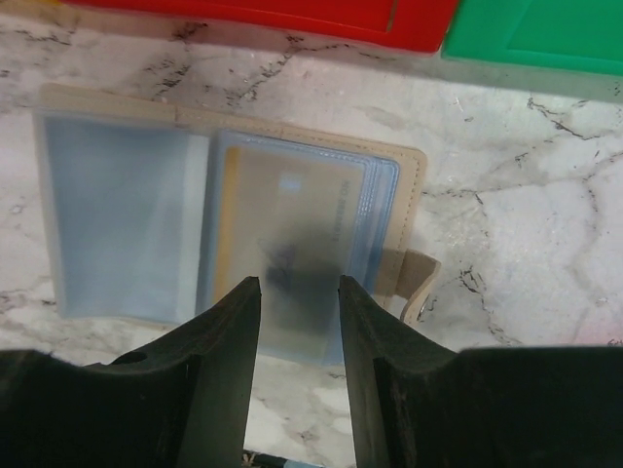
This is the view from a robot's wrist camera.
The z-distance from the camera to pixel (84, 221) is 0.155 m.
Along the optical axis, pixel (388, 269) is offset behind pixel (180, 419) by 0.102 m.
Of pixel (127, 199) and pixel (490, 28), the one nearer the lens is pixel (490, 28).
From the lens, pixel (333, 249) is about 0.160 m away.
In the real scene, pixel (333, 249) and pixel (84, 221) are separated by 0.103 m, point to point.
Measured from the camera, pixel (317, 109) is 0.150 m away.
Pixel (317, 109) and pixel (388, 269) are 0.072 m apart.
As the crow flies, pixel (490, 28) to pixel (180, 419) is 0.114 m.
